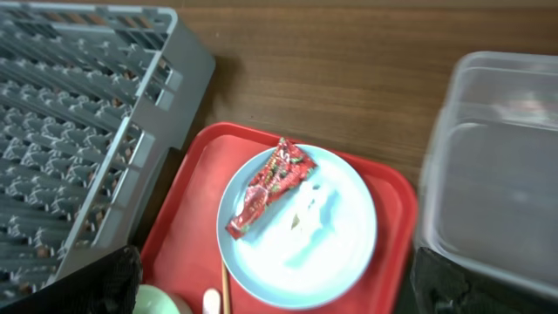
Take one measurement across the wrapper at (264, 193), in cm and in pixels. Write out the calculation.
Real size ≈ 13.3 cm
Edge pixels: (232, 235), (300, 149)
Size in the image = sqrt((300 - 232)^2 + (235 - 149)^2) = 110 px
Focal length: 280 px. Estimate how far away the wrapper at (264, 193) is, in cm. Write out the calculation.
Distance from the camera = focal length * real size / size in the image = 280 * 13.3 / 110 = 33.9 cm
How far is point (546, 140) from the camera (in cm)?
29.9
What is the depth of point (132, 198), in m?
0.360
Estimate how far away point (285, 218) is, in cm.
34.3
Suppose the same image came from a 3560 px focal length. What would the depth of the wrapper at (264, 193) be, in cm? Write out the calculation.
Distance from the camera = focal length * real size / size in the image = 3560 * 13.3 / 110 = 430.4 cm
